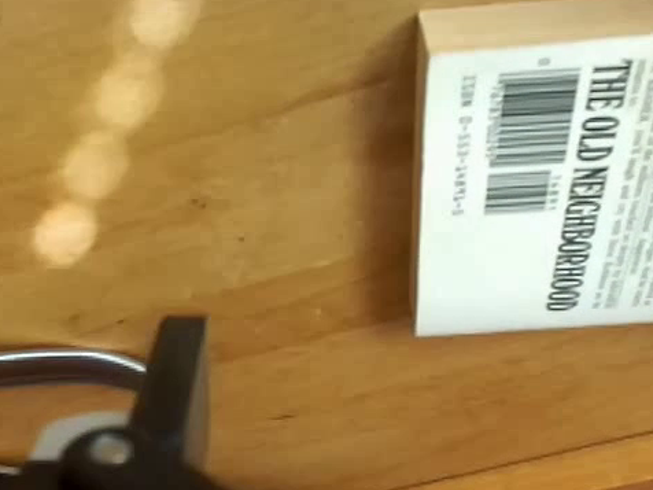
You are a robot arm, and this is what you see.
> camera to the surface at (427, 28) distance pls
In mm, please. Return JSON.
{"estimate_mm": 242}
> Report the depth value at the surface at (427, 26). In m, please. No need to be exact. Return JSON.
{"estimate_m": 0.24}
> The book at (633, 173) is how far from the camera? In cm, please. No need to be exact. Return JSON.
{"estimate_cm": 27}
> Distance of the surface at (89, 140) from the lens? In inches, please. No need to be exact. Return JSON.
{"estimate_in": 11}
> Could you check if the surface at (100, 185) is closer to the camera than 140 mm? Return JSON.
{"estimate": false}
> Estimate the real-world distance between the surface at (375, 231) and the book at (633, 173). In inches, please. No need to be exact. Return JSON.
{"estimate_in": 3}
